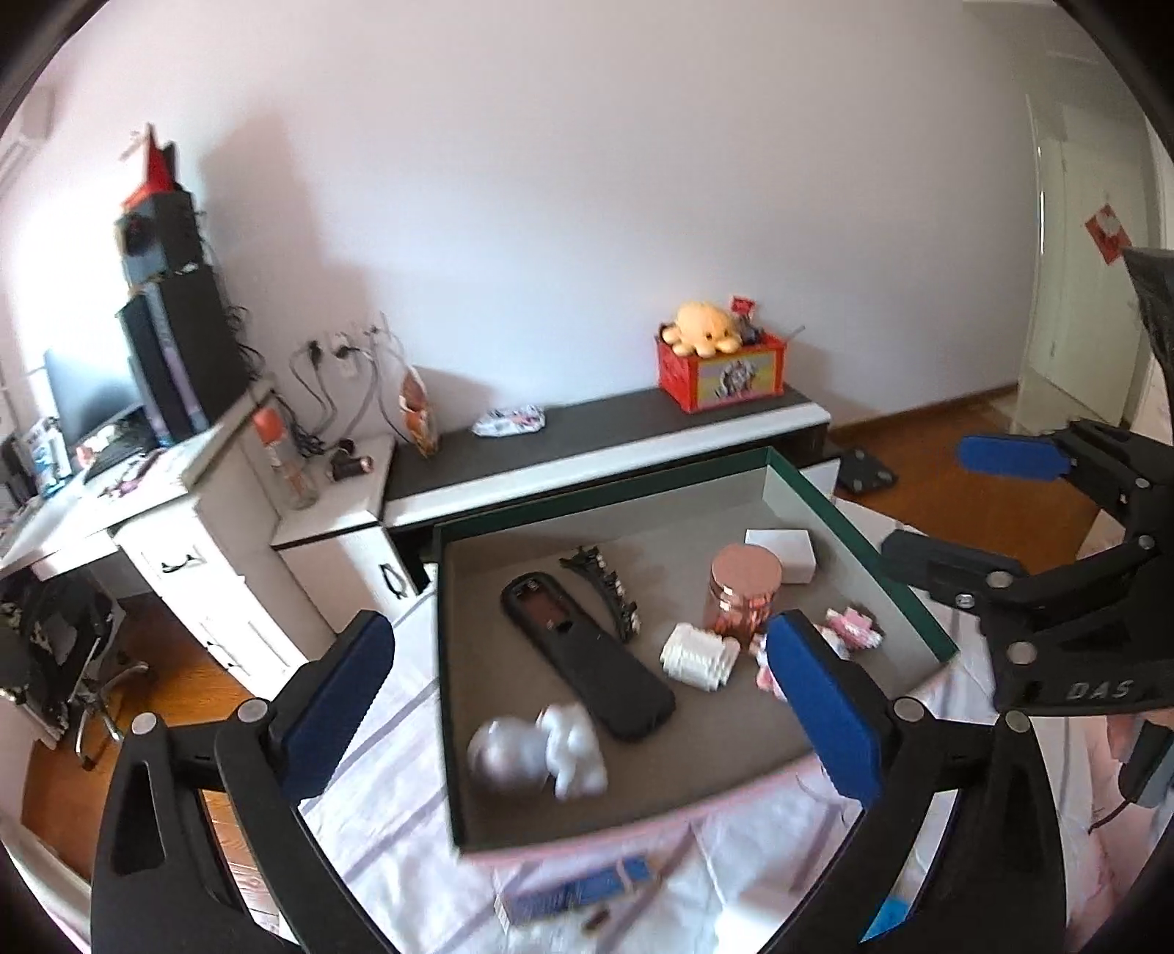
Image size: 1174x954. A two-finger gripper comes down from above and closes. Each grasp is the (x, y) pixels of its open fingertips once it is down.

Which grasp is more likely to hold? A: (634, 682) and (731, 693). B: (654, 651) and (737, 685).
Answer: B

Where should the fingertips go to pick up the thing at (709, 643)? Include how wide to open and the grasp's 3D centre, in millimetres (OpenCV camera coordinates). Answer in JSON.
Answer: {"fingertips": [[643, 625], [755, 699]], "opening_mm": 89, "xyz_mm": [74, 110, 256]}

